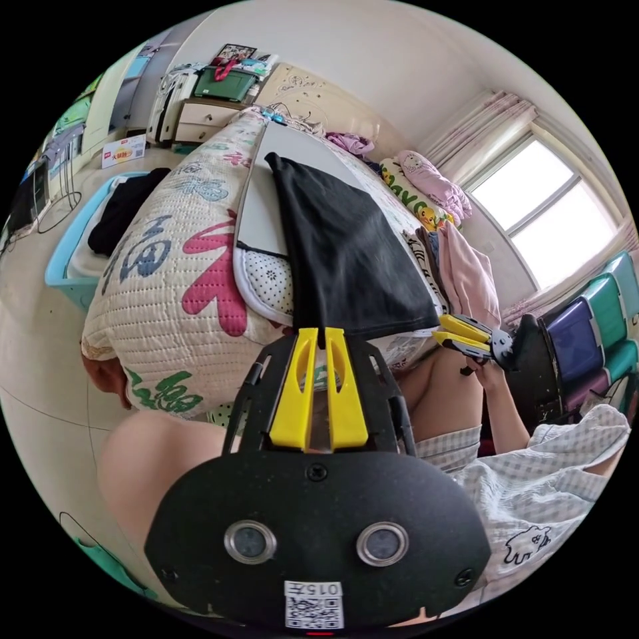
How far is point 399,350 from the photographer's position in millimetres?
420

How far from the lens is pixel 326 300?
20.4cm

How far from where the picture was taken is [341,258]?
245 millimetres

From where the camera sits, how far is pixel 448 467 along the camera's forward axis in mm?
317

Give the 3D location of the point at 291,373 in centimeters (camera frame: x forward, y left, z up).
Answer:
(8.7, 1.5, -2.3)

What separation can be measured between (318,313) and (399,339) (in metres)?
0.243

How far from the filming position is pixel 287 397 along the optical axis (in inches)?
2.98

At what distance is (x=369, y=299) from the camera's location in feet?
0.844

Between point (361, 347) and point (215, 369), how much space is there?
0.583 ft

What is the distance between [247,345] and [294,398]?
0.137m

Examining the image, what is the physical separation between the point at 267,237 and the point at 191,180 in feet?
0.686

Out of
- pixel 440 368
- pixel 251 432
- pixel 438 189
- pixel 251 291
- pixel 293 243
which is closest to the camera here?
pixel 251 432

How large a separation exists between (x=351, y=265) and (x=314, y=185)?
0.685 feet

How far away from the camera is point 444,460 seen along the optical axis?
0.327 metres

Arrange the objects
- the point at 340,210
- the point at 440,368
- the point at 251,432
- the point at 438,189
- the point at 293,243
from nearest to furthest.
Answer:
1. the point at 251,432
2. the point at 293,243
3. the point at 340,210
4. the point at 440,368
5. the point at 438,189

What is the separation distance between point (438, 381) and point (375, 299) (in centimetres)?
39.2

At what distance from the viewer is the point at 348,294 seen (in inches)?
9.27

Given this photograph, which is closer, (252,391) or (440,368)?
(252,391)

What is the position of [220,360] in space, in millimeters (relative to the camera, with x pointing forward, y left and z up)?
(190, 114, -39)

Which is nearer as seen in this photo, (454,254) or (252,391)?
(252,391)

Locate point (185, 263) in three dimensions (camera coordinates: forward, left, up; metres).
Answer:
(0.154, 0.139, 0.063)

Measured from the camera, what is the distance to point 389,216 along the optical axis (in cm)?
70.5

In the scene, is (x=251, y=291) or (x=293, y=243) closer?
(x=251, y=291)
